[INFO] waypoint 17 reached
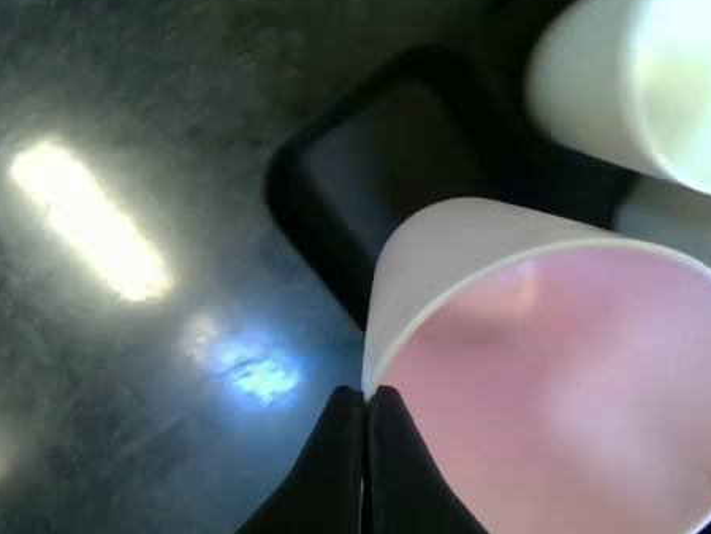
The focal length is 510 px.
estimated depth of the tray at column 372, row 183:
0.22 m.
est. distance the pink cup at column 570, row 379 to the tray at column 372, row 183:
0.11 m.
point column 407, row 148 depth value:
0.22 m.
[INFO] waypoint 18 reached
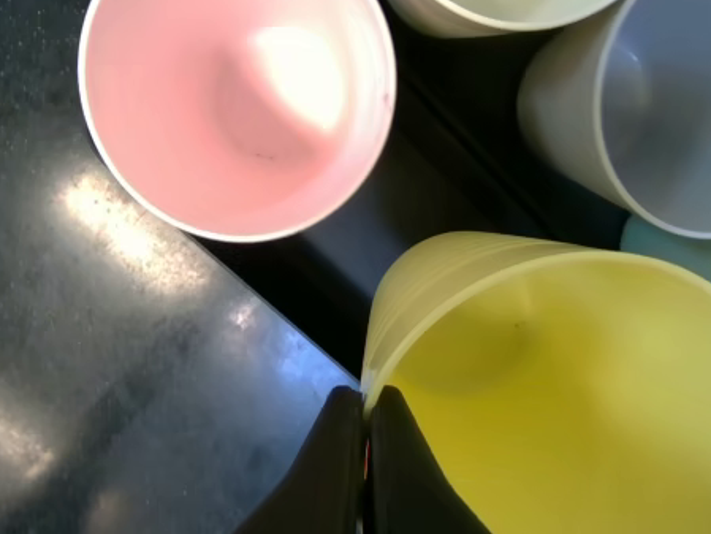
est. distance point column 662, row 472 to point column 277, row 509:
0.10 m.
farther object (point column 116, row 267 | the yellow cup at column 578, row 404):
Point column 116, row 267.
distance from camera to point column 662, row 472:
0.12 m.
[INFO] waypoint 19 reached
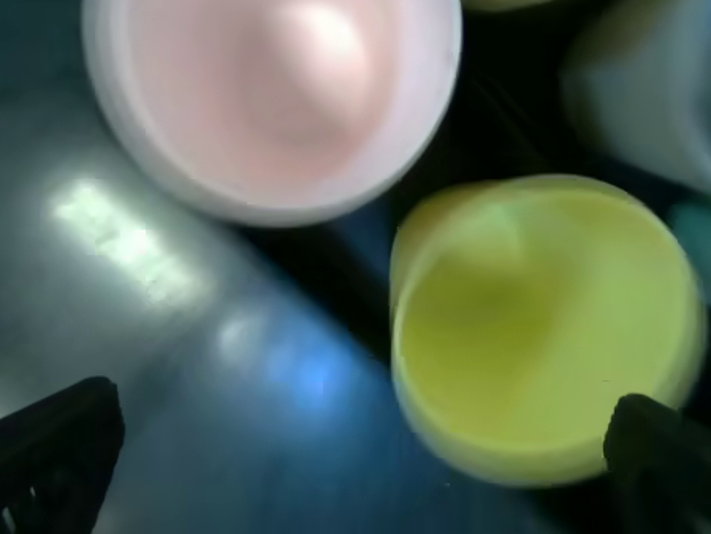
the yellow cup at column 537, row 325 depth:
0.16 m.
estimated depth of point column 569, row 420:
0.15 m.
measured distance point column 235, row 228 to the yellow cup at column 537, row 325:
0.12 m.
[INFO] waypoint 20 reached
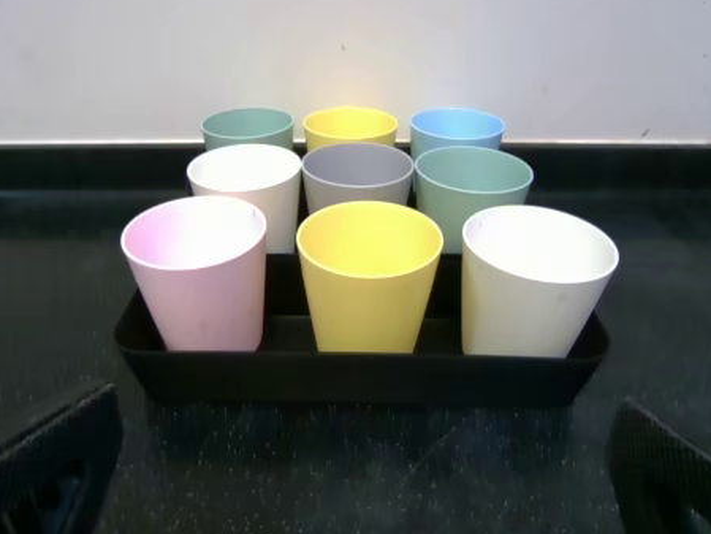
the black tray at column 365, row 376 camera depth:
0.28 m.
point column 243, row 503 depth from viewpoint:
0.24 m.
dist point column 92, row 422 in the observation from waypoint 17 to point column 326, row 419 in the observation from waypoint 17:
0.18 m.
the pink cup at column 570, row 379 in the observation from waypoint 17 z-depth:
0.15 m.
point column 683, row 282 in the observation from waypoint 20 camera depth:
0.40 m.
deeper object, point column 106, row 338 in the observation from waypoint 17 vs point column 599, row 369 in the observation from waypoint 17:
Point column 106, row 338 in the observation from waypoint 17.
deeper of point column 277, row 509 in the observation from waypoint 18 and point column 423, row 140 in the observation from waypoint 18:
Point column 423, row 140 in the observation from waypoint 18.
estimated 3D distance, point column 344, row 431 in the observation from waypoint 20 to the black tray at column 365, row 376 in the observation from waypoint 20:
0.03 m.
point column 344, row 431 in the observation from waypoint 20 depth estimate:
0.28 m.
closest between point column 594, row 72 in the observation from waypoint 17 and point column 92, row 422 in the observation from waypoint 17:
Point column 594, row 72 in the observation from waypoint 17.
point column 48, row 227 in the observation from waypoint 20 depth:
0.46 m.
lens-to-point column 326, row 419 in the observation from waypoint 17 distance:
0.08 m.
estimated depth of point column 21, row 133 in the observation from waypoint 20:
0.50 m.
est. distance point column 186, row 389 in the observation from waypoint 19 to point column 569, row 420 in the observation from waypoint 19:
0.16 m.
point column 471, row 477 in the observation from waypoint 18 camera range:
0.14 m.
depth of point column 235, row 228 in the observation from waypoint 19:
0.22 m.
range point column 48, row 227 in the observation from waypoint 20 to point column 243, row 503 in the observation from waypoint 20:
0.35 m.
